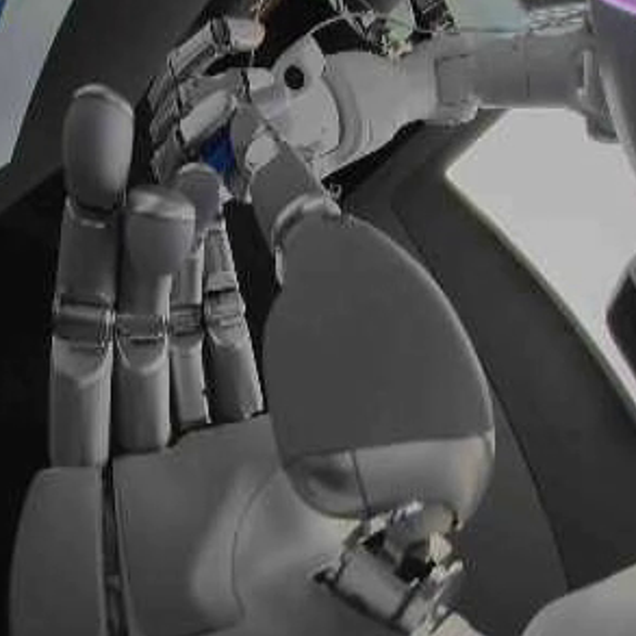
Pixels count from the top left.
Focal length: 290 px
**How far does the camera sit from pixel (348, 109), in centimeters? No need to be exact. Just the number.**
29

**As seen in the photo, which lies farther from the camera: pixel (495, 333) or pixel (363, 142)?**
pixel (495, 333)

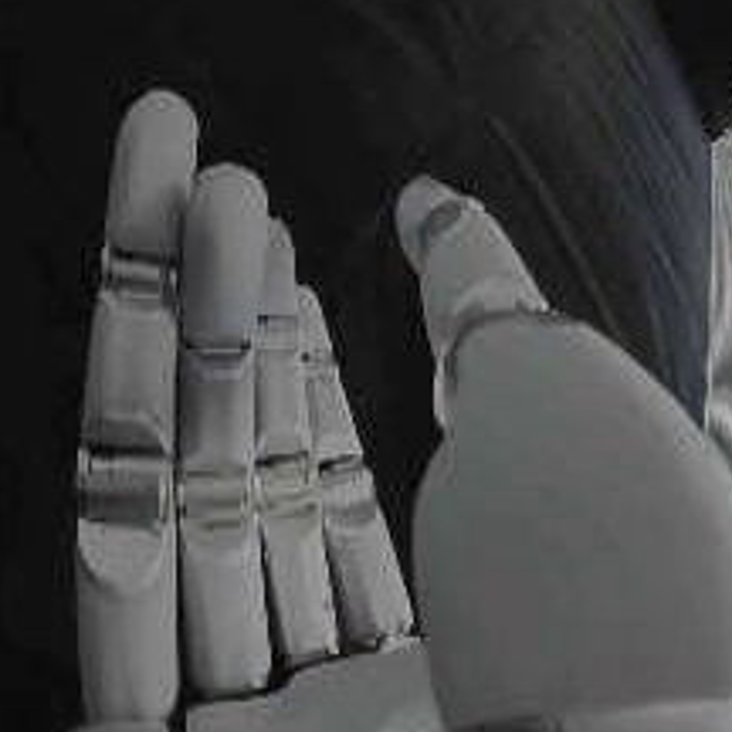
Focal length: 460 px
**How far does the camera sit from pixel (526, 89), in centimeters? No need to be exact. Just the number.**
95

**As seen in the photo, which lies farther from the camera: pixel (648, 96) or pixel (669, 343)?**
pixel (648, 96)

